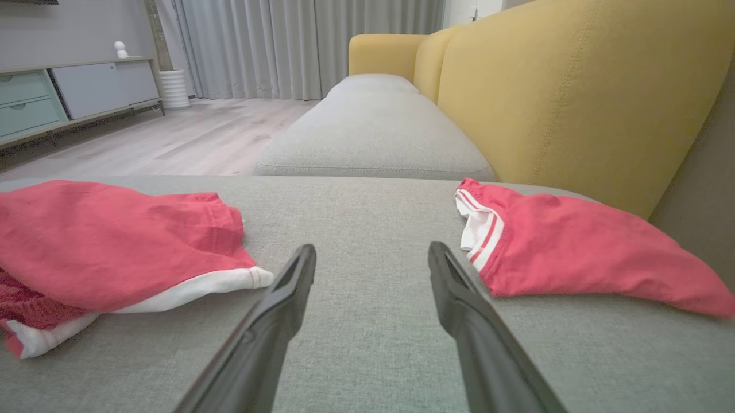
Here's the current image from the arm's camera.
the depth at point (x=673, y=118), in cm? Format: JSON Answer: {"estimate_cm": 46.8}
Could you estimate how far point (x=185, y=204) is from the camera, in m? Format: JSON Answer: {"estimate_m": 0.239}
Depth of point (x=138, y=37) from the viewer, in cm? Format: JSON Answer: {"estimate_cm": 257.0}
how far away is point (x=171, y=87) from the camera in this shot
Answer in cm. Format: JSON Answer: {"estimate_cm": 277.3}
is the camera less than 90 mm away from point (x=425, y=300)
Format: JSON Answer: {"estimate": false}
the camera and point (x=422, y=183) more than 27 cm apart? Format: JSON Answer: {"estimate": true}
